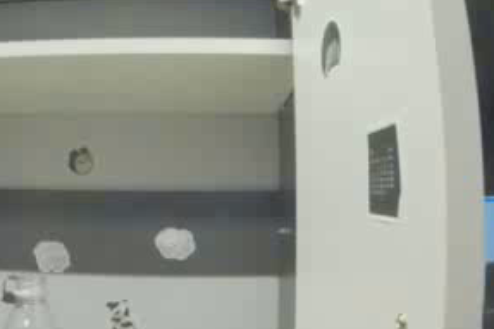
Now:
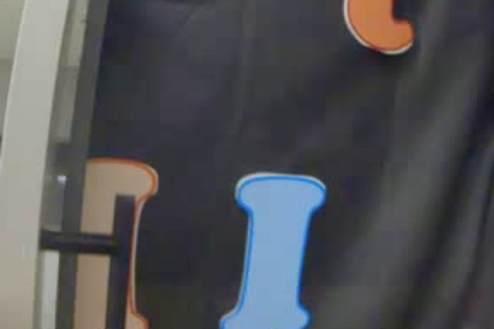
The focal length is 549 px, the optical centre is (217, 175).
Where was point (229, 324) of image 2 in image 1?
out of view
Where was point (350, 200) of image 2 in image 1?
out of view
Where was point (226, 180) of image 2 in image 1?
hidden
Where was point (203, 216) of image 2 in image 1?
hidden
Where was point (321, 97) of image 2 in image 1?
out of view
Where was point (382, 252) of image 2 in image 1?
out of view
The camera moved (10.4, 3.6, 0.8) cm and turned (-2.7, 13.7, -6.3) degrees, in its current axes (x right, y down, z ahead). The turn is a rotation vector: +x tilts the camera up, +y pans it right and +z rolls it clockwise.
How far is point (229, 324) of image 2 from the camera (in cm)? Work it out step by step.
In image 1: out of view, so can't triangulate
Depth ~ 89.1 cm
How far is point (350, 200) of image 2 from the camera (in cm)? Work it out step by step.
In image 1: out of view, so can't triangulate
Depth ~ 92.6 cm
